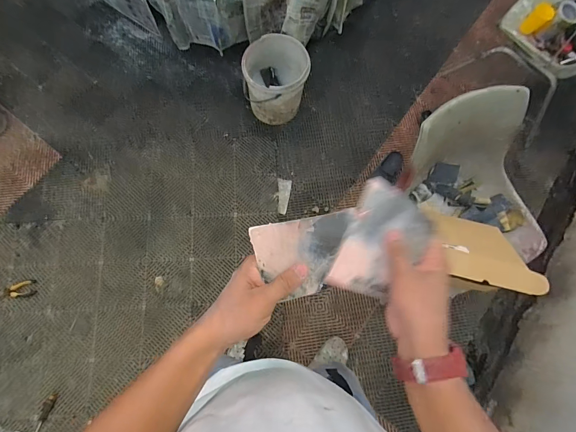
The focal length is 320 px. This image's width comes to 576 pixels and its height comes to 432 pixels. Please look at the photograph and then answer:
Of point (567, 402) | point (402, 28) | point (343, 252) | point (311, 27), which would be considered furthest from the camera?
point (402, 28)

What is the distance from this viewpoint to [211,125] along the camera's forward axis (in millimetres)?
1639

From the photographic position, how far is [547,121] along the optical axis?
6.125ft

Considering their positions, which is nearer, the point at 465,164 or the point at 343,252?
the point at 343,252

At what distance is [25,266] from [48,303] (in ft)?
0.651

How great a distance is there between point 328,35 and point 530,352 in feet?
5.980

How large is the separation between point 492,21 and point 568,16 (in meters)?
0.541

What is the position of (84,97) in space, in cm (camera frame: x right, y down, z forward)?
(-105.0, -61.2, 163.4)

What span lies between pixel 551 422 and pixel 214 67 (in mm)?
2040

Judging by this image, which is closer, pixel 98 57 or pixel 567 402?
pixel 567 402

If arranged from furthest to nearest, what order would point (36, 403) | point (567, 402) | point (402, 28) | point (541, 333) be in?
point (402, 28) > point (541, 333) > point (36, 403) > point (567, 402)

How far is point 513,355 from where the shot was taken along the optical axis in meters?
1.443

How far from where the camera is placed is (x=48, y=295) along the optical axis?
1.370 meters

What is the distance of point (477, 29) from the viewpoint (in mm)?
1847

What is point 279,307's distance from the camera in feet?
4.662

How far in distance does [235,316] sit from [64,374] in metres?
1.379

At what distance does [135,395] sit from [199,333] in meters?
0.085

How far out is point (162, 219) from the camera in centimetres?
150.3

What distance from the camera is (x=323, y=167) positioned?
162.9cm

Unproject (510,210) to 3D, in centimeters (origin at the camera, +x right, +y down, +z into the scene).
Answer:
(77.5, -1.9, 116.3)

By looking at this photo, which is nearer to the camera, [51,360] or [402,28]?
[51,360]

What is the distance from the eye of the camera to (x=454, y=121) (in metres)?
0.954

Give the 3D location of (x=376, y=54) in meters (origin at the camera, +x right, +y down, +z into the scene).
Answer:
(0.482, -0.887, 1.801)
